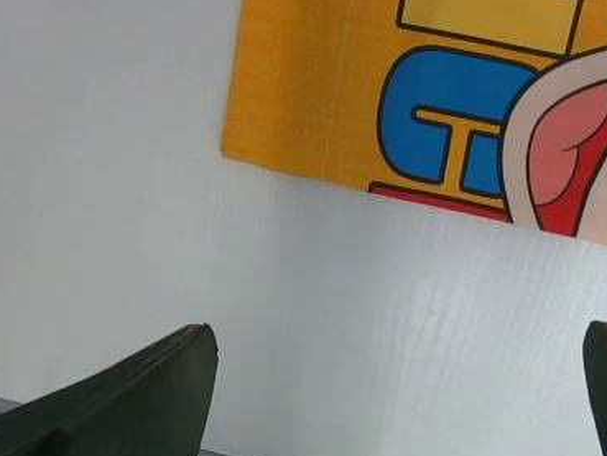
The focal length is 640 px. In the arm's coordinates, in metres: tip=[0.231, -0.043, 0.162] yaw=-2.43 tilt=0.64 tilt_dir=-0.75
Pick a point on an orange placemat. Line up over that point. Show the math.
Orange placemat: pixel (528, 43)
Spot straight below the gripper: (427, 222)
Gap right in the image ≈ 0.043 m
Gap up in the image ≈ 0.077 m
Image right, in the arm's axes = (cos(yaw), sin(yaw)) = (cos(-2.43), sin(-2.43)) = (-0.757, -0.653)
Image up, in the arm's axes = (-sin(yaw), cos(yaw)) = (0.653, -0.757)
Move = gap right * image right + gap up * image up = 0.043 * (-0.757, -0.653) + 0.077 * (0.653, -0.757) = (0.018, -0.086) m
Goal = tip + move = (0.231, -0.043) + (0.018, -0.086) = (0.249, -0.129) m
Distance to move = sqrt(0.018^2 + (-0.086)^2) = 0.088 m
Lined up to begin with (within 0.02 m)? 0.088 >= 0.02, so no
